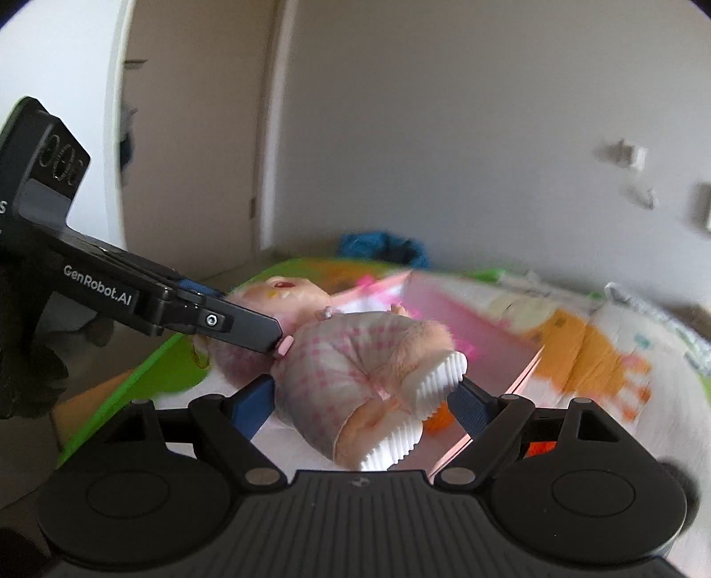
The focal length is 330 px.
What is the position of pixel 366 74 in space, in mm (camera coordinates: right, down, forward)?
(23, -898, 1096)

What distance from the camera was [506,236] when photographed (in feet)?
3.471

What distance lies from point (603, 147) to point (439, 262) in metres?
0.751

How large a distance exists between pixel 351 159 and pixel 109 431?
53.78 inches

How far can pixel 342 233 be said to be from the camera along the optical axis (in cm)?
143.9

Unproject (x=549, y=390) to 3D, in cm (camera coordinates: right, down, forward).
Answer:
(23.2, 11.1, 35.1)

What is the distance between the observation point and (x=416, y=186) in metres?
1.176

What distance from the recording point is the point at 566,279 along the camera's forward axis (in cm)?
97.3

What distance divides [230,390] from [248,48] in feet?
4.892

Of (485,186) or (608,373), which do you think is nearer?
(608,373)

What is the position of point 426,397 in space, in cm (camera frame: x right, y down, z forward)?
(2.2, 3.3, 10.9)

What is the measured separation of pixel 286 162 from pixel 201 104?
514 millimetres

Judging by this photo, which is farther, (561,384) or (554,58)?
(554,58)

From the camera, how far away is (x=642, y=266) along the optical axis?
0.790m

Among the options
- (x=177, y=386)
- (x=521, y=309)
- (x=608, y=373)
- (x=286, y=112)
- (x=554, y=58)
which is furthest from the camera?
(x=286, y=112)

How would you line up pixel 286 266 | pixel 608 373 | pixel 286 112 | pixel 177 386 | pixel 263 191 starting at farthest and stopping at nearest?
pixel 263 191
pixel 286 112
pixel 286 266
pixel 608 373
pixel 177 386

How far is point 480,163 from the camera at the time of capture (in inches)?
39.97

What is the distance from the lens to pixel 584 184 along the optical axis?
0.838 m

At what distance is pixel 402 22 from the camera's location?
924mm

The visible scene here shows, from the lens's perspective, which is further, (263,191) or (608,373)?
(263,191)

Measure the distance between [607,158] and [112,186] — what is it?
4.299 feet

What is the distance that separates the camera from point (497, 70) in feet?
2.766

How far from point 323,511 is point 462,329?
34.4 cm
